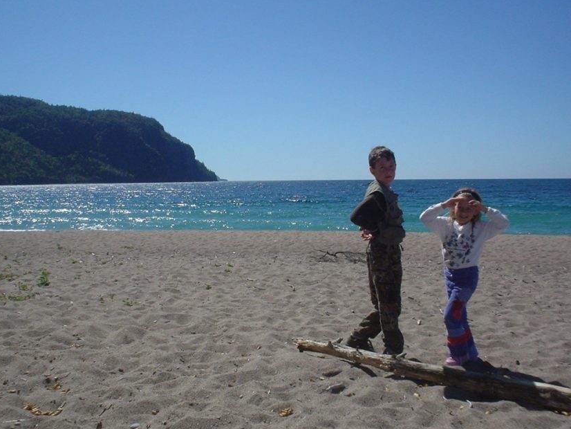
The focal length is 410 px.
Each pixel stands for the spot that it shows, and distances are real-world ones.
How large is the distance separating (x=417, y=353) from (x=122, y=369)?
2.86 m

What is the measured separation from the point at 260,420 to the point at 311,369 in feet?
2.99

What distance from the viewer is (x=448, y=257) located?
144 inches

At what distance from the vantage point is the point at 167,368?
150 inches

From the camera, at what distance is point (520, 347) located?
4.37 meters

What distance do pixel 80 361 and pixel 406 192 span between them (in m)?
61.5

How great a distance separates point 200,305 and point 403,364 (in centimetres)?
326

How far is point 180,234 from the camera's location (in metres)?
16.7

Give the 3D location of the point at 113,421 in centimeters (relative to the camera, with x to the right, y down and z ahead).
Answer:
(-123, 148, 297)

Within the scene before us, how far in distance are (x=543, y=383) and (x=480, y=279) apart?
18.1ft

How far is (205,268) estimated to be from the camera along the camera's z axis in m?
8.99

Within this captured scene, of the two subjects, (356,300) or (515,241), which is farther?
(515,241)

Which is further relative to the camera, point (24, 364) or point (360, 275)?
point (360, 275)

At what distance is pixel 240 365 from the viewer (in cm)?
389

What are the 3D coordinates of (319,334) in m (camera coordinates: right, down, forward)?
(0.39, 1.38, 4.77)

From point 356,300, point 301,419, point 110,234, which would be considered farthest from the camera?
point 110,234

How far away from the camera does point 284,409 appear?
311 centimetres

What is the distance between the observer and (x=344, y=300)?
6306 millimetres

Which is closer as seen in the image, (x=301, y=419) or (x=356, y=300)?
(x=301, y=419)

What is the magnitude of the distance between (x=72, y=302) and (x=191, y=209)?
100 ft

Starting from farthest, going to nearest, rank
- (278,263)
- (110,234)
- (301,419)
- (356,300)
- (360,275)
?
(110,234)
(278,263)
(360,275)
(356,300)
(301,419)

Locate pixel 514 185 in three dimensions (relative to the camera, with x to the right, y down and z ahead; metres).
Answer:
(42.86, -5.35, 77.07)

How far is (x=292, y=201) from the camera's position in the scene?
45110 mm
